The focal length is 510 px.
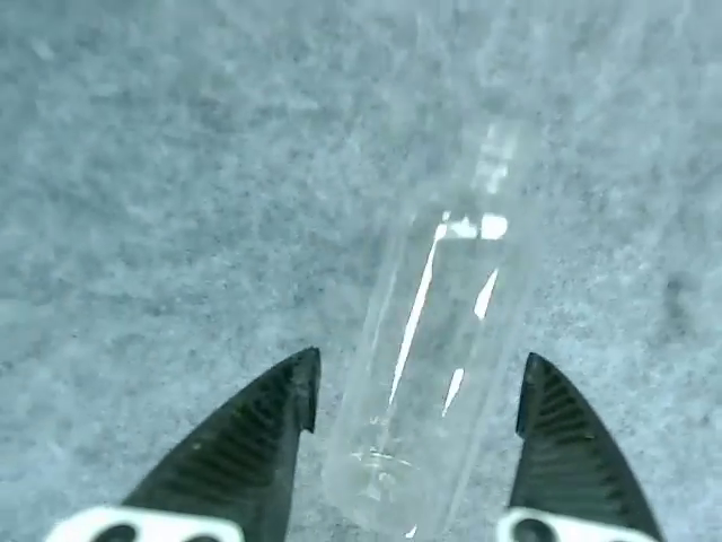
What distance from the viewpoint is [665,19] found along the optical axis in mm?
153

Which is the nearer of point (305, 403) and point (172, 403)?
point (305, 403)

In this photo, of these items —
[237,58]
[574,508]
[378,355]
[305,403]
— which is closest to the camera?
[574,508]

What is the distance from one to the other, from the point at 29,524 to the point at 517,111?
201 mm

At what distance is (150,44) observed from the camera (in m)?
0.137

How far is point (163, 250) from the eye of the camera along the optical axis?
149 mm

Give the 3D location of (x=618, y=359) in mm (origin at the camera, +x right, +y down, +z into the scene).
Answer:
(84, 30, 175)

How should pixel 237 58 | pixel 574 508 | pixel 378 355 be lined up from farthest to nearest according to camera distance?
pixel 378 355 → pixel 237 58 → pixel 574 508

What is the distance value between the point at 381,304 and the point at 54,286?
9.6cm

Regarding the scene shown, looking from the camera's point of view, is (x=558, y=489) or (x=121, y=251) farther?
(x=121, y=251)

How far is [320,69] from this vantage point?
0.144 meters

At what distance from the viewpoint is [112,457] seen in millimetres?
161

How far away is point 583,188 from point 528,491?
0.107 m

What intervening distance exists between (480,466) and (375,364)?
5.4 cm

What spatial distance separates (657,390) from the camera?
0.180 meters

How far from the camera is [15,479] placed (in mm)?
158

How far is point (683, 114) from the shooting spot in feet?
0.522

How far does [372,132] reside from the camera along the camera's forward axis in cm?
14.9

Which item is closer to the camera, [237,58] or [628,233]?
[237,58]

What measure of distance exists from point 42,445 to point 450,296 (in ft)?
0.444

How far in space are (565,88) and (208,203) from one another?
112 millimetres

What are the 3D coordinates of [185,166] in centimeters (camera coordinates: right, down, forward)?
(-5.4, -3.0, 14.5)

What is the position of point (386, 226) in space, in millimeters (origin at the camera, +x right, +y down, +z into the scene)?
(4, -14, 156)
